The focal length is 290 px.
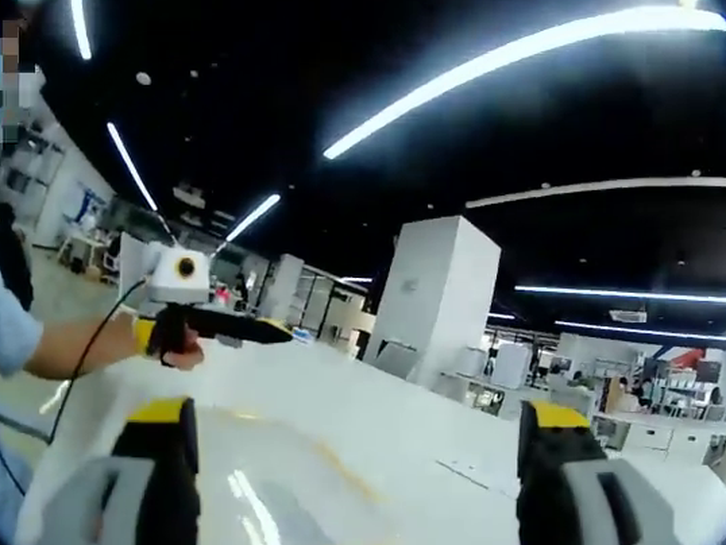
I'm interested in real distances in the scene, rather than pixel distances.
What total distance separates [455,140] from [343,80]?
1200 mm

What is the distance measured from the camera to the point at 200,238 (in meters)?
5.424

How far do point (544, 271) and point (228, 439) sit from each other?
4.912m

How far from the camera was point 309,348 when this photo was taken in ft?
5.121

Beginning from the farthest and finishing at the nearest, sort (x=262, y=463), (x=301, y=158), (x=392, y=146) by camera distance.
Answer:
1. (x=301, y=158)
2. (x=392, y=146)
3. (x=262, y=463)

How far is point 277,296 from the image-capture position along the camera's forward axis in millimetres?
5453

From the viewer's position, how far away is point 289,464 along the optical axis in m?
0.296

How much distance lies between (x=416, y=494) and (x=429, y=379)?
276.9 cm

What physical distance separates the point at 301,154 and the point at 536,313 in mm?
5542

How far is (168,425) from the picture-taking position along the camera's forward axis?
0.067 m

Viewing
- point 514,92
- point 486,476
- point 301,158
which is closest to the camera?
point 486,476

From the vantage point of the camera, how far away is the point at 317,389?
733mm

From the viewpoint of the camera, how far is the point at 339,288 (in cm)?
538.9

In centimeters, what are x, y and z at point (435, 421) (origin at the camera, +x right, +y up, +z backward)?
(20.2, -41.1, -69.1)

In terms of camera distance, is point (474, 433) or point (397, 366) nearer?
point (474, 433)

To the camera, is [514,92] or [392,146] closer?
[514,92]

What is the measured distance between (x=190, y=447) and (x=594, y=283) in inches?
212.62

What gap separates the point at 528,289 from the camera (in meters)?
4.636

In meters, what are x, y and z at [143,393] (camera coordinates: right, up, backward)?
(-0.327, -0.177, -0.300)

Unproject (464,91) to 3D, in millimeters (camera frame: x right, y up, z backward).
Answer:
(836, 1493, -1871)

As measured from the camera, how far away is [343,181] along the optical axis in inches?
144.40

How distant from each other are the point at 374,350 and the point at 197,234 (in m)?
4.613

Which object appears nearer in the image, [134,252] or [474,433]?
[474,433]
